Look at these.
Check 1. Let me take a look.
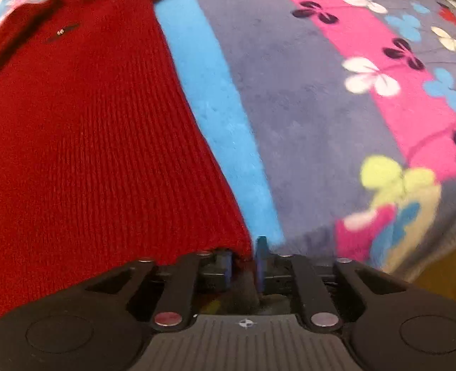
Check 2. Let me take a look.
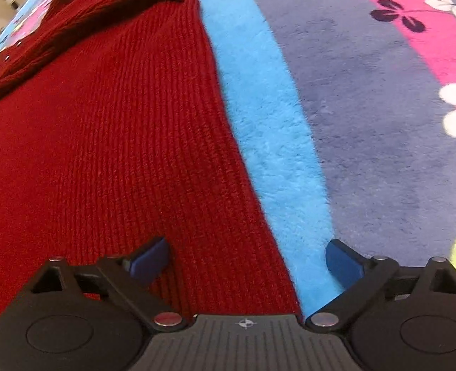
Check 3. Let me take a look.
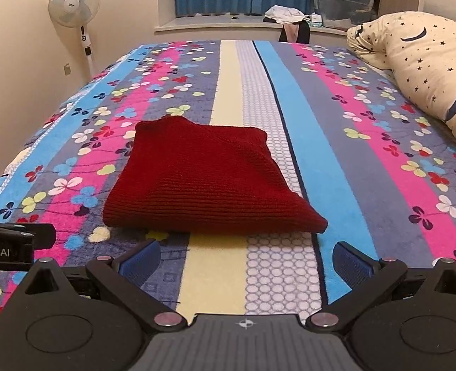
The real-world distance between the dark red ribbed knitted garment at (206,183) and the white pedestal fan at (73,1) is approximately 1.976 metres.
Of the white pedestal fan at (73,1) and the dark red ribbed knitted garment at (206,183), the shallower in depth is the dark red ribbed knitted garment.
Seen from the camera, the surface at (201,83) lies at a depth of 0.937 metres.
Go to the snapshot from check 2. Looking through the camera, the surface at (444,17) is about 0.179 metres away.
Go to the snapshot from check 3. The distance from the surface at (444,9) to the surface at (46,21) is 2.876 metres.
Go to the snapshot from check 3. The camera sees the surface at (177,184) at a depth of 0.403 metres.
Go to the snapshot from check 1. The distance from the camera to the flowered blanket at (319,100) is 0.223 metres.
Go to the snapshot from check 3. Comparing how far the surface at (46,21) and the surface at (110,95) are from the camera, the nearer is the surface at (110,95).
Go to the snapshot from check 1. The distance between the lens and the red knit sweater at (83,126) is 0.201 metres.
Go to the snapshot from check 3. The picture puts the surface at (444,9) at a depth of 1.048 metres.
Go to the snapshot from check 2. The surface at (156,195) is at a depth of 0.162 metres.
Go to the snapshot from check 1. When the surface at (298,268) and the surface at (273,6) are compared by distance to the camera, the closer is the surface at (298,268).
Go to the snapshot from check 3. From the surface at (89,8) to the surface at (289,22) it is 1.592 metres.
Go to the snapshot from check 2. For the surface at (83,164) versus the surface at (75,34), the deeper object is the surface at (75,34).
